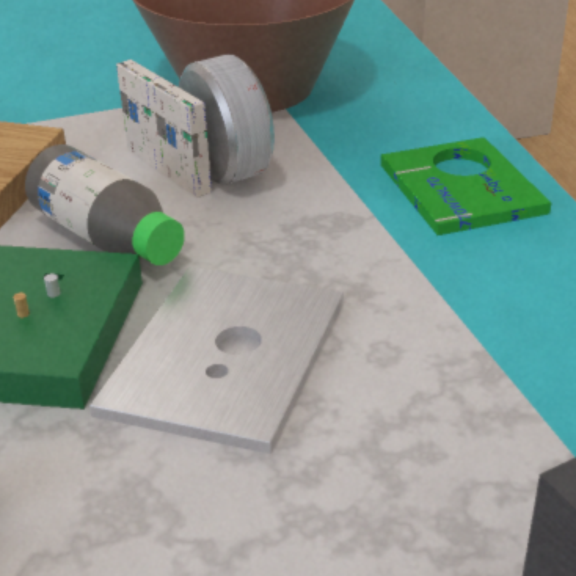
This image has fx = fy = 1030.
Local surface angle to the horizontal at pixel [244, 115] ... 62 degrees
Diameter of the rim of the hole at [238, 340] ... 0.026 meters
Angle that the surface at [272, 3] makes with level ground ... 66 degrees
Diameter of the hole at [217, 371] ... 0.013 meters
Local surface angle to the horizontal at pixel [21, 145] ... 0 degrees
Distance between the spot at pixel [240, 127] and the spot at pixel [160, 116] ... 0.067 meters
